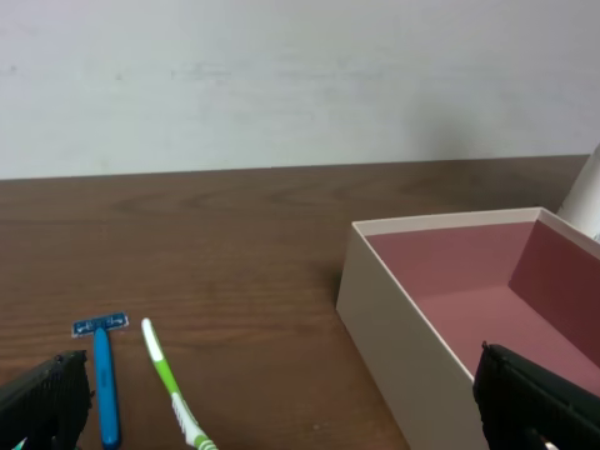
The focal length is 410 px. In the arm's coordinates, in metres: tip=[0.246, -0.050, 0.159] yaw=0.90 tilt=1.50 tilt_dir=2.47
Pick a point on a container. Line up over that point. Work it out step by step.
Container: at (409, 326)
Where the gripper would land: below the image
Offset right in the image ≈ 0.092 m
Offset up in the image ≈ 0.120 m
Image right, in the arm's axes = (cos(yaw), sin(yaw)) = (cos(0.90), sin(0.90)) = (0.622, 0.783)
Image up, in the arm's axes = (-sin(yaw), cos(yaw)) = (-0.783, 0.622)
Move = offset right · image right + offset up · image up = 0.092 · (0.622, 0.783) + 0.120 · (-0.783, 0.622) = (-0.037, 0.147) m
New position = tip + move = (0.246, -0.050) + (-0.037, 0.147) = (0.209, 0.097) m
Distance to move = √((-0.037)² + 0.147²) = 0.152 m
Lined up to begin with (within 0.02 m)? 0.152 ≥ 0.02, so no
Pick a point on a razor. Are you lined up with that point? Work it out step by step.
Razor: at (103, 383)
Where the gripper would land: below the image
Offset right in the image ≈ -0.102 m
Offset up in the image ≈ 0.116 m
Image right, in the arm's axes = (cos(yaw), sin(yaw)) = (cos(0.90), sin(0.90)) = (0.622, 0.783)
Image up, in the arm's axes = (-sin(yaw), cos(yaw)) = (-0.783, 0.622)
Move = offset right · image right + offset up · image up = -0.102 · (0.622, 0.783) + 0.116 · (-0.783, 0.622) = (-0.154, -0.008) m
New position = tip + move = (0.246, -0.050) + (-0.154, -0.008) = (0.092, -0.058) m
Distance to move = √((-0.154)² + (-0.008)²) = 0.154 m
Lined up (within 0.02 m)? 0.154 ≥ 0.02, so no
